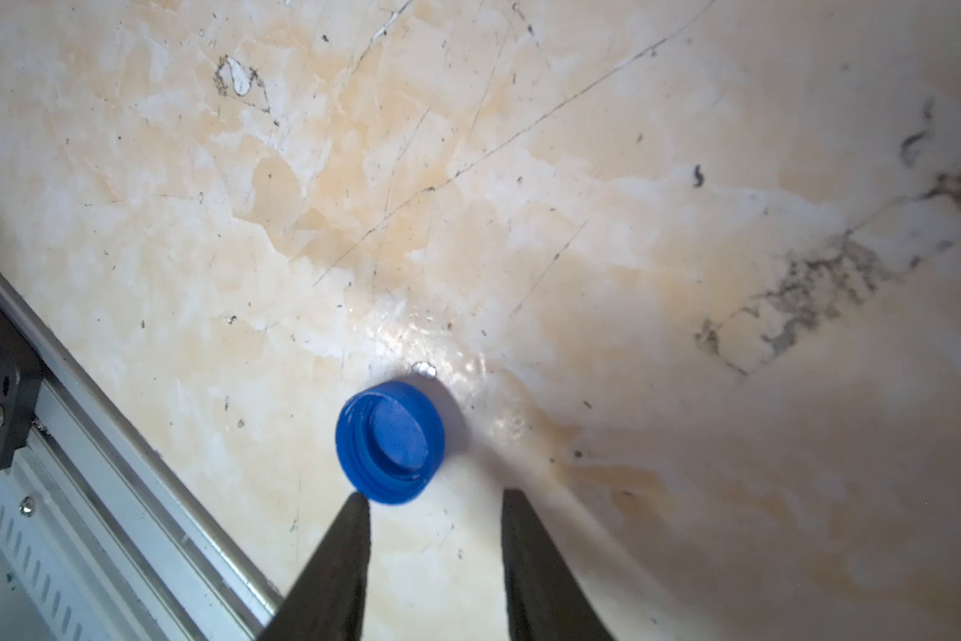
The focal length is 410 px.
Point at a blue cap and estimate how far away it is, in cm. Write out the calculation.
Location: (390, 441)
Edge pixels: (340, 465), (442, 423)
Size in the image = √((442 - 340)² + (465 - 423)²) = 110 px
Physical size ≈ 3.4 cm
Distance = focal length · physical size / size in the image = 410 · 3.4 / 110 = 12.7 cm
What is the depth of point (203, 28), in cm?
16.3
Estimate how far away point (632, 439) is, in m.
0.104
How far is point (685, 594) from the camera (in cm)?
10.1
